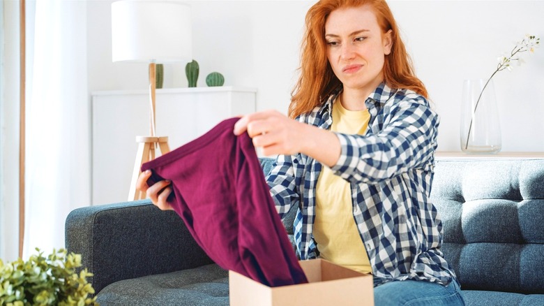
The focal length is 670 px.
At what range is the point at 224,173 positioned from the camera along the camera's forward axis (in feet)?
3.74

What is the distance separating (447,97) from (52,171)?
2.20m

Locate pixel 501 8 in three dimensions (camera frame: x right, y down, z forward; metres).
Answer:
(1.00, -0.63, 2.93)

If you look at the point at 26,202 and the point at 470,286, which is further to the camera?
the point at 26,202

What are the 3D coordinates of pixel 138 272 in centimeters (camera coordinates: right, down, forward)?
(-44, 40, 222)

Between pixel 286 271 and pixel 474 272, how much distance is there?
3.89 ft

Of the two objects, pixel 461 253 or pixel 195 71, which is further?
pixel 195 71

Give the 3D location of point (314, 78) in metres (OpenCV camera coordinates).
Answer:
(0.11, -0.20, 1.77)

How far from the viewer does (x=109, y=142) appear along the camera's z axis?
13.8ft

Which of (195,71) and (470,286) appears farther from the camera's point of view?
(195,71)

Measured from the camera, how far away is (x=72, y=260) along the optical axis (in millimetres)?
1219

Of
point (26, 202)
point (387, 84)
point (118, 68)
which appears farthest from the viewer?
point (118, 68)

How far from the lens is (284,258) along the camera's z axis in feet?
3.67

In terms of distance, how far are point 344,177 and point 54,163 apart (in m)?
2.94

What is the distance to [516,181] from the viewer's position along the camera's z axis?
6.95 feet

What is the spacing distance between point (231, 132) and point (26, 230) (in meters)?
2.93

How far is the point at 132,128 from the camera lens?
13.5ft

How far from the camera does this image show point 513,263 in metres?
2.05

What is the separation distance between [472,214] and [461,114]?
2.26 feet

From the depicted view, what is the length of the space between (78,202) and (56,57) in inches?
33.2

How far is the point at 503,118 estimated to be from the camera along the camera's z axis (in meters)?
2.94

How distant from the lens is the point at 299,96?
181 cm

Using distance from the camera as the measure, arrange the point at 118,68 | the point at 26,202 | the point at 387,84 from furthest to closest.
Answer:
the point at 118,68 → the point at 26,202 → the point at 387,84
